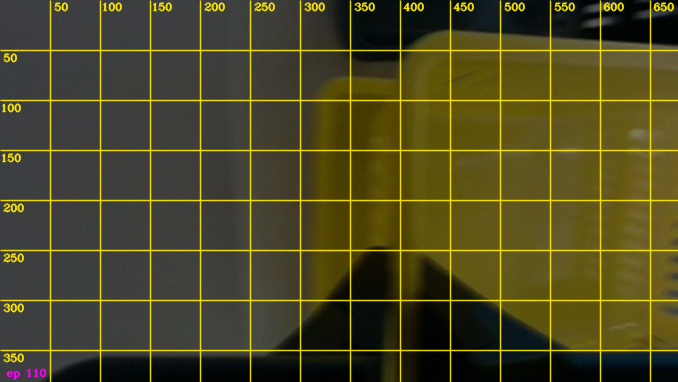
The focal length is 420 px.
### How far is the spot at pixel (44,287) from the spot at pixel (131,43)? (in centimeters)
17.4

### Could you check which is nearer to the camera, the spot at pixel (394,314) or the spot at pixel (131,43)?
spot at pixel (394,314)

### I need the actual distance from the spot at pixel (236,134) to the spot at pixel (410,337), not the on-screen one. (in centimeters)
12.5

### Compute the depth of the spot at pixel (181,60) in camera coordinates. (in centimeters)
29.8

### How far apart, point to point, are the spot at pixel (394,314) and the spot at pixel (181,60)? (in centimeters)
27.2

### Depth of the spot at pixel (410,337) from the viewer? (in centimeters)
8.1

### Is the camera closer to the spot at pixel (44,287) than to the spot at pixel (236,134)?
No

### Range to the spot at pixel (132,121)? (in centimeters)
29.4

